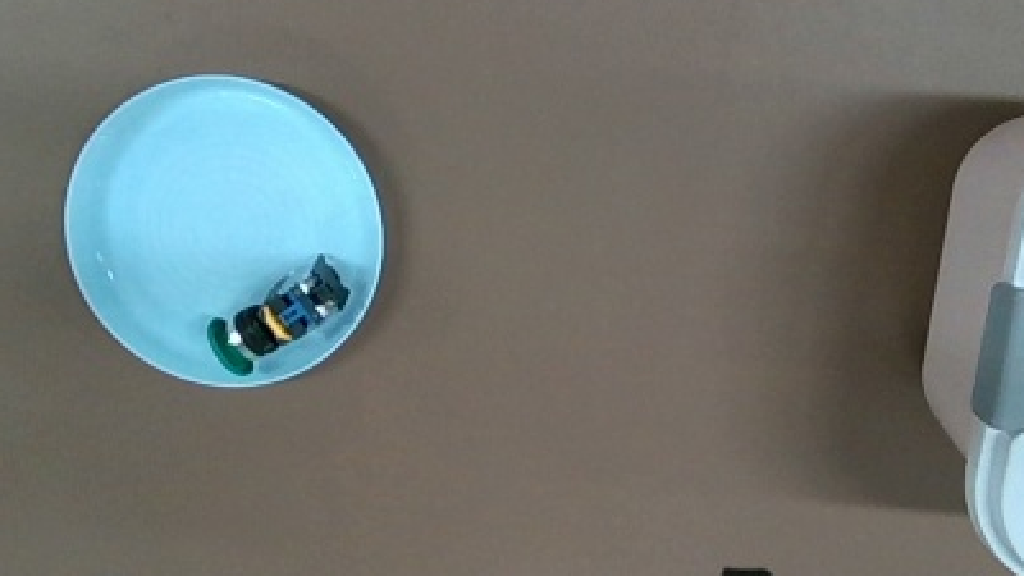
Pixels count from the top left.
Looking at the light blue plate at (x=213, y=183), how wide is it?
about 18.5 centimetres

